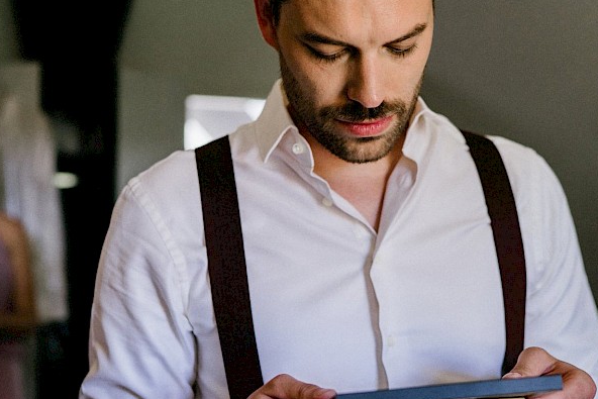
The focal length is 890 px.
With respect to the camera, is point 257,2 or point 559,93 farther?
point 559,93

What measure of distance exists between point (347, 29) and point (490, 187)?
0.35 meters

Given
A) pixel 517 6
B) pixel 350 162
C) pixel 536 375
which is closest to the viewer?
pixel 536 375

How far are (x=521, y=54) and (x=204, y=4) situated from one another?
0.71 m

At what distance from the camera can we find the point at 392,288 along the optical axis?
1260 millimetres

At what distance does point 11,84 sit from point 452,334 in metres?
1.16

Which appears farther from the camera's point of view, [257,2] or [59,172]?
[59,172]

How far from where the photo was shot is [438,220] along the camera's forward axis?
1.32m

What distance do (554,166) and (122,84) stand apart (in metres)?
0.95

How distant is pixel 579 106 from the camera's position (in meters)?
1.70

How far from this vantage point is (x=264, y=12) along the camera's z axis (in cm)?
131

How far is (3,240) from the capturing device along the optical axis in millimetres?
1943

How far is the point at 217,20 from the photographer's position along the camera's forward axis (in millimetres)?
2003

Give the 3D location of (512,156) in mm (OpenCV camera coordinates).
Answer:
(336, -68, 1381)

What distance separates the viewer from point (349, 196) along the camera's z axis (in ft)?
4.43

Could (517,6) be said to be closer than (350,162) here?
No

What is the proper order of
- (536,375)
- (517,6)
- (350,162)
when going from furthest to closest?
1. (517,6)
2. (350,162)
3. (536,375)

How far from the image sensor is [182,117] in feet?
6.54

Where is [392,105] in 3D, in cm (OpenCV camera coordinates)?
(13, -13, 121)

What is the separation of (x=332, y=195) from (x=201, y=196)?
187 mm

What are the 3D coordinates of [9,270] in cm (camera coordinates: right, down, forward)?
(-63, 15, 195)

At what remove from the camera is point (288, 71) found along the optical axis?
1247 millimetres

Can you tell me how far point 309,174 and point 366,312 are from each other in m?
0.22
